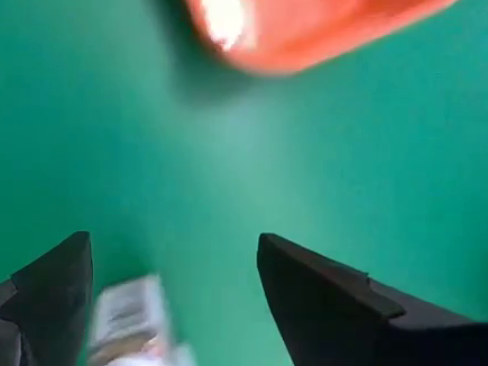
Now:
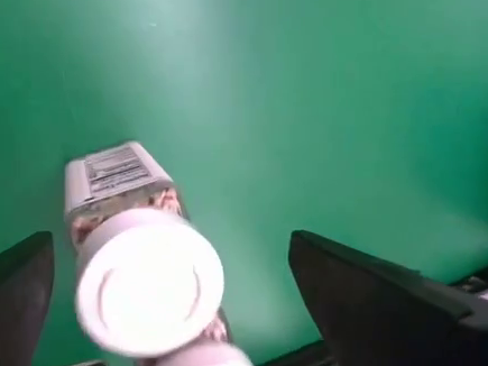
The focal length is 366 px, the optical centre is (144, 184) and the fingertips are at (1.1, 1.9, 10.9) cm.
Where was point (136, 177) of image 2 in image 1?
[136, 323]
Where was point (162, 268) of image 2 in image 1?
out of view
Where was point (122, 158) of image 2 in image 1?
[133, 298]
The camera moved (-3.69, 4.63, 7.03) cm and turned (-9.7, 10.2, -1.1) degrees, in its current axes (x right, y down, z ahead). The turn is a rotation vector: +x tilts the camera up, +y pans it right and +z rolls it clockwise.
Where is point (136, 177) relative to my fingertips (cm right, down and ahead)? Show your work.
Match in image 1: (136, 323)
Lens distortion: small
With the camera's turn undone = (136, 323) rotated by (9.7, -10.2, 1.1) degrees = (70, 257)
Disparity in y = 257 - 177 = 80 px
Pixels from centre = 257 - 184 = 73 px
Depth = (focal length * move down - pixels from centre * move ahead) / disparity = (366 * 4.63 - 73 * 7.03) / 80 = (1694.58 - 513.19) / 80 = 1181.39 / 80 = 14.8 cm
Right of the camera = (x - centre x) * depth / focal length = (136 - 144) * 14.8 / 366 = -0.3 cm
Down from the camera = (y - centre y) * depth / focal length = (177 - 184) * 14.8 / 366 = -0.3 cm
From the fingertips = (right, down, depth) - fingertips = (-0.3, -0.3, 14.8) - (1.1, 1.9, 10.9) = (-1.4, -2.2, 3.9) cm
Would the fingertips close on that exact spot? no
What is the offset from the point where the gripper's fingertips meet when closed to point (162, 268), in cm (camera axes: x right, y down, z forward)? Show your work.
Match in image 1: out of view, so can't triangulate
Depth by eye ~ 11.1 cm
Right of the camera = (x - centre x) * depth / focal length = (162 - 144) * 11.1 / 366 = 0.5 cm
Down from the camera = (y - centre y) * depth / focal length = (268 - 184) * 11.1 / 366 = 2.5 cm
From the fingertips = (right, down, depth) - fingertips = (0.5, 2.5, 11.1) - (1.1, 1.9, 10.9) = (-0.6, 0.6, 0.2) cm
Would the fingertips close on that exact spot? yes
